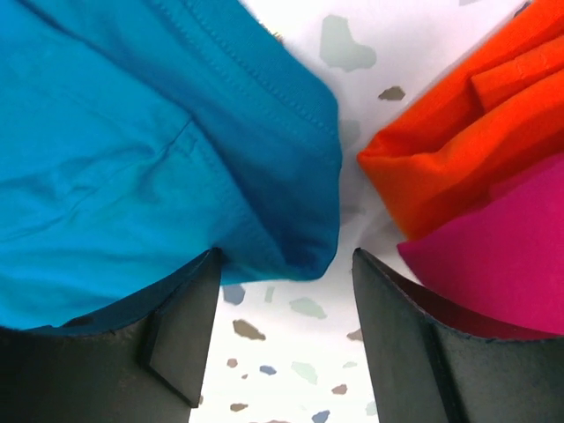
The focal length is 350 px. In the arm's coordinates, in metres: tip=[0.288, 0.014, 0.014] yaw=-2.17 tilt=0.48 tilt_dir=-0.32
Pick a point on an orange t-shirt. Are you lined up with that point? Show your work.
Orange t-shirt: at (490, 121)
Where the gripper would land: (287, 252)
Offset right in the image ~ 0.063 m
Offset up in the image ~ 0.062 m
Image right, in the arm's axes = (cos(yaw), sin(yaw)) = (cos(-2.17), sin(-2.17)) = (-0.564, -0.826)
Image up, in the arm's axes = (-sin(yaw), cos(yaw)) = (0.826, -0.564)
Move = offset right * image right + offset up * image up = 0.063 * (-0.564, -0.826) + 0.062 * (0.826, -0.564) = (0.016, -0.087) m
Goal = tip + move = (0.288, 0.014) + (0.016, -0.087) = (0.304, -0.073) m
Distance to move = sqrt(0.016**2 + (-0.087)**2) = 0.088 m
Lined up (within 0.02 m)? 0.088 >= 0.02, so no
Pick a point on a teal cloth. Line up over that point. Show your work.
Teal cloth: at (167, 136)
Where the gripper would land: (287, 252)
Offset right in the image ~ -0.048 m
Offset up in the image ~ 0.051 m
Image right, in the arm's axes = (cos(yaw), sin(yaw)) = (cos(-2.17), sin(-2.17)) = (-0.564, -0.826)
Image up, in the arm's axes = (-sin(yaw), cos(yaw)) = (0.826, -0.564)
Move = offset right * image right + offset up * image up = -0.048 * (-0.564, -0.826) + 0.051 * (0.826, -0.564) = (0.069, 0.011) m
Goal = tip + move = (0.288, 0.014) + (0.069, 0.011) = (0.357, 0.025) m
Distance to move = sqrt(0.069**2 + 0.011**2) = 0.070 m
Lined up to begin with (within 0.02 m)? 0.070 >= 0.02, so no
